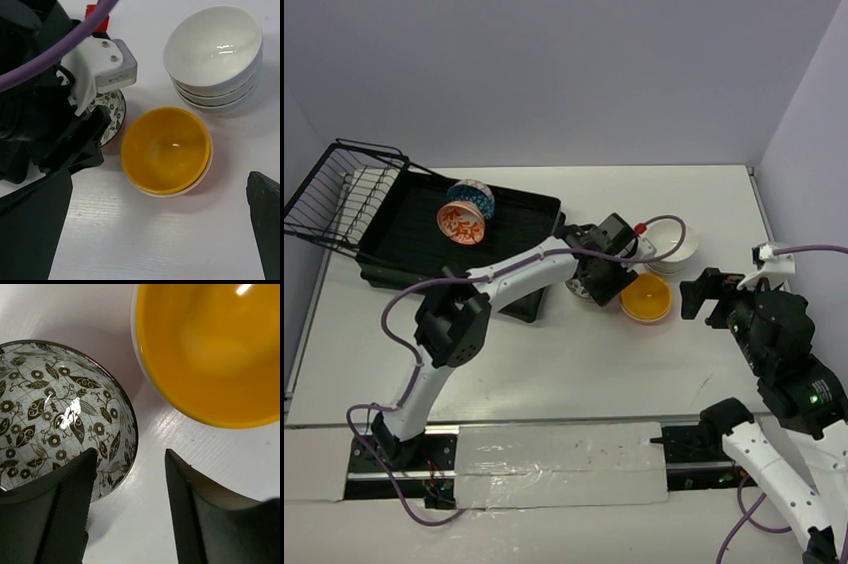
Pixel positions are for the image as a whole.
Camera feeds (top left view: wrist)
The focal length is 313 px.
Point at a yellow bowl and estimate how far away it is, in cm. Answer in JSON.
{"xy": [166, 148], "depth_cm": 41.9}
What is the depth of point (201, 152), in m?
0.382
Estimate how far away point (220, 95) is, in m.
0.366
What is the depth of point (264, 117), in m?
0.437
